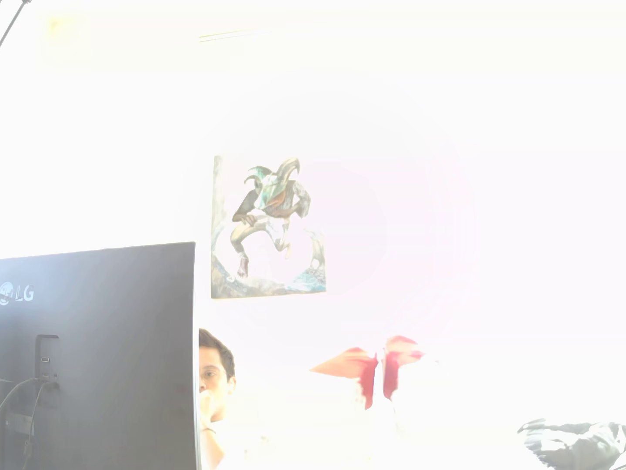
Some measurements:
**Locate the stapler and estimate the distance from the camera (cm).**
Not in view.

**Where in the image can you see a monitor?**
<76, 357>

